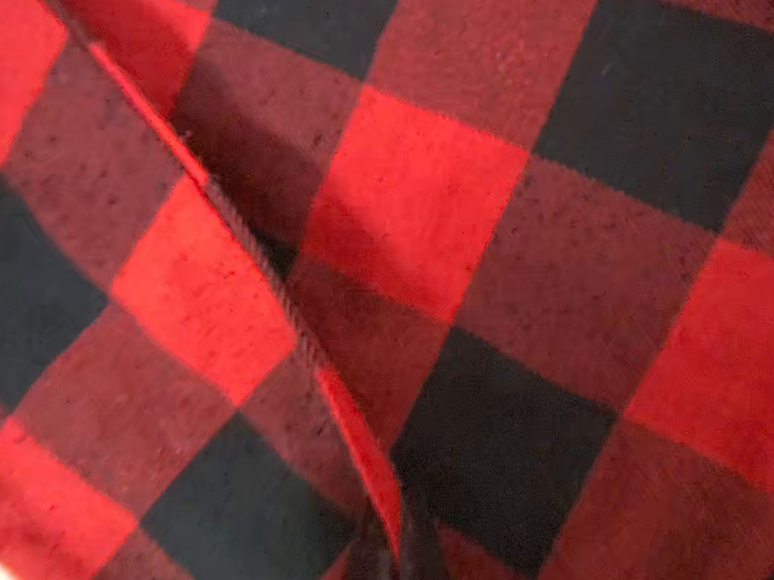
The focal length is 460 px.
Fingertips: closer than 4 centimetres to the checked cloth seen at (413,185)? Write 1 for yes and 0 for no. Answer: 0
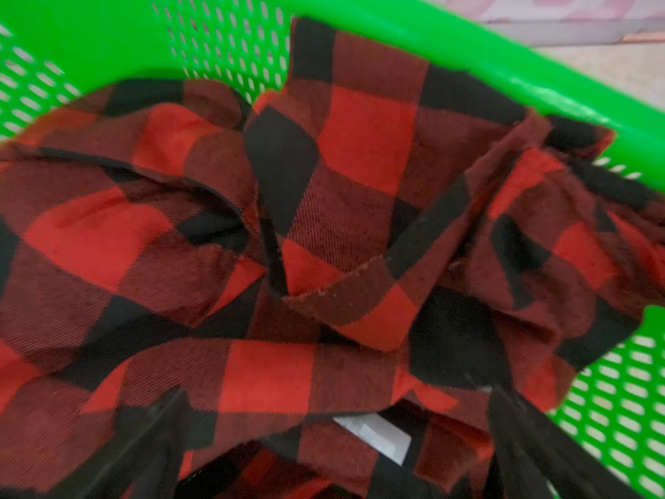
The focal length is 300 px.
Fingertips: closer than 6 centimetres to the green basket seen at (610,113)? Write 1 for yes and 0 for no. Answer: 0
